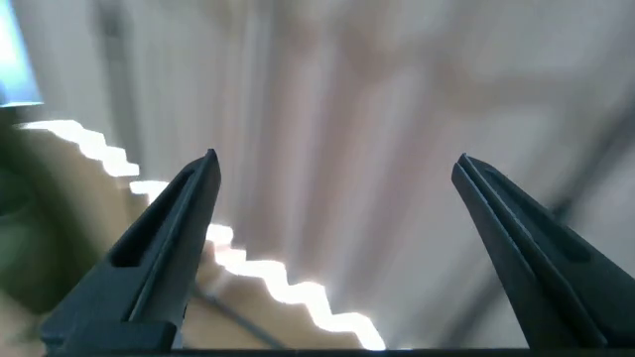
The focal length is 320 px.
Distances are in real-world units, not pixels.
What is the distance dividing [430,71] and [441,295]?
22.60 inches

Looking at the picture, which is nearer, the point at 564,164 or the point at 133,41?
the point at 564,164

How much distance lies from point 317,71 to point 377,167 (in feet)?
0.817

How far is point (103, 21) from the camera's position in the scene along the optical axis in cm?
86.1

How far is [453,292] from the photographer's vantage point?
0.818 meters

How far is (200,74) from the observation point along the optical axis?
0.797m

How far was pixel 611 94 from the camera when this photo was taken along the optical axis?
489 mm

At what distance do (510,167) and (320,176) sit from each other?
41.0 centimetres

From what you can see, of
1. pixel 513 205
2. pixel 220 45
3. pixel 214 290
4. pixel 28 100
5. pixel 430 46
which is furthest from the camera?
pixel 28 100

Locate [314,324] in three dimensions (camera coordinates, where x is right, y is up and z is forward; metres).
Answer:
(-0.010, -0.428, 0.953)

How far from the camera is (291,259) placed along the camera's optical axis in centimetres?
102.6

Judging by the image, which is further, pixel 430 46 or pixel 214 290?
pixel 214 290

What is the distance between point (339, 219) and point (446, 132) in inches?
14.43

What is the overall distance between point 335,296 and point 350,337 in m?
0.130

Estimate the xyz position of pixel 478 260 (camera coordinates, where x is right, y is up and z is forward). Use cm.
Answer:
(37.1, -18.4, 73.9)

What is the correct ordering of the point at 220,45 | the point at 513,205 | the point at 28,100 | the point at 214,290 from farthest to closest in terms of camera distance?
the point at 28,100 → the point at 214,290 → the point at 220,45 → the point at 513,205

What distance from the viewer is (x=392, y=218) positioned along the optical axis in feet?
2.565

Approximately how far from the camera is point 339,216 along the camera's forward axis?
85.8 cm

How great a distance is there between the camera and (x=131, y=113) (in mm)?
1029

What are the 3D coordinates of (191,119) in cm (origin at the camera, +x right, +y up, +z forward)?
(-35.4, 17.2, 90.6)

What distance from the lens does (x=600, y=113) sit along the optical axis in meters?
0.506

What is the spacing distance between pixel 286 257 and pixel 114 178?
2.513 ft

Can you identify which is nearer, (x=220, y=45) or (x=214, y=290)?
(x=220, y=45)
